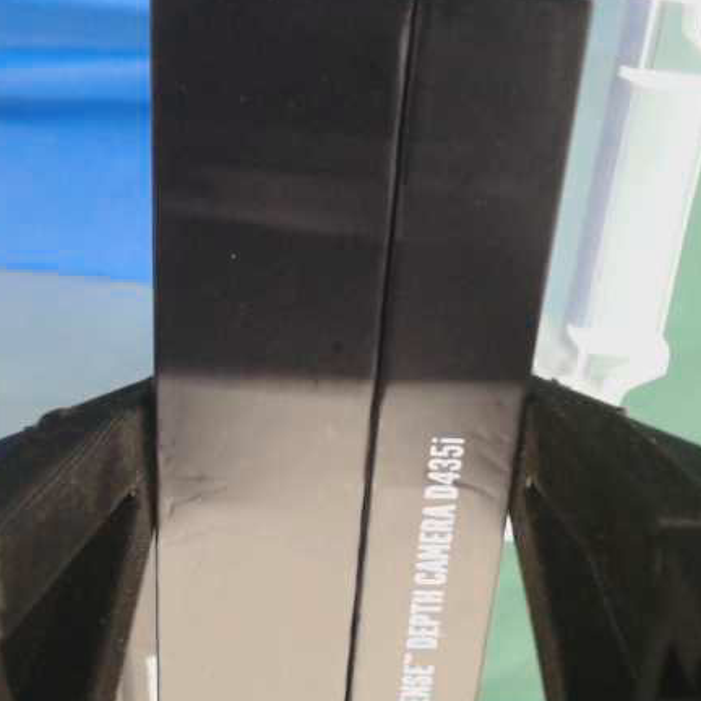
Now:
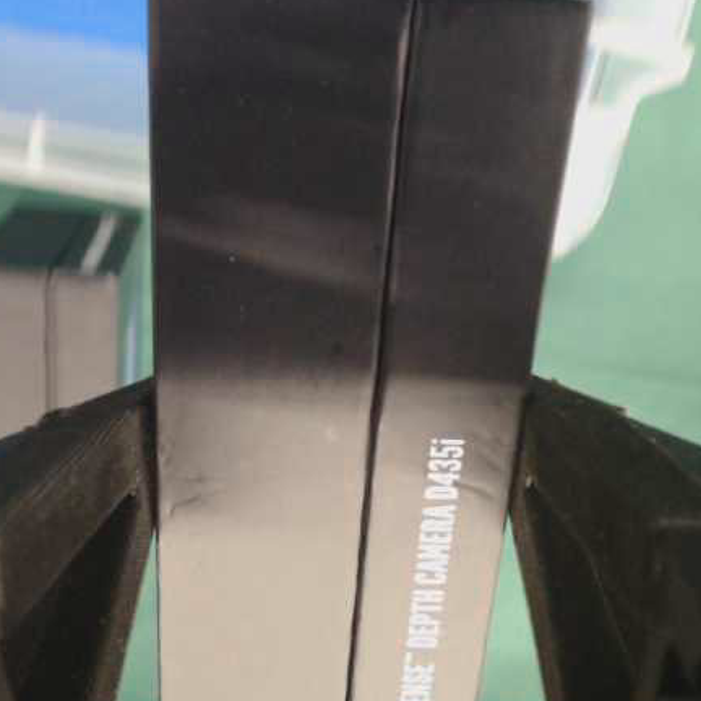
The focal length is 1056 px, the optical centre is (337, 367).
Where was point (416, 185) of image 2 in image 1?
moved
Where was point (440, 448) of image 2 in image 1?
moved
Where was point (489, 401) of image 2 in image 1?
moved
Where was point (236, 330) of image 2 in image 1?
moved
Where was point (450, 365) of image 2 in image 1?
moved
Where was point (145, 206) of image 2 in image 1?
hidden
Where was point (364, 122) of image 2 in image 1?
moved
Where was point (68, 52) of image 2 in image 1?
[118, 295]
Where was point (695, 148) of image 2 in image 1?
out of view
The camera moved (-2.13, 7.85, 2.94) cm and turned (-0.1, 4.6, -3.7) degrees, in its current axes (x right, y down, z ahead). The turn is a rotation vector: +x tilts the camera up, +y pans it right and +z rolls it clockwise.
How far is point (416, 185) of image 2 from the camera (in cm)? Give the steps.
In image 1: it moved, so can't triangulate
Estimated depth ≈ 12.6 cm
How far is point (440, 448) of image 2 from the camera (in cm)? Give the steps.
In image 1: it moved, so can't triangulate
Estimated depth ≈ 14.3 cm
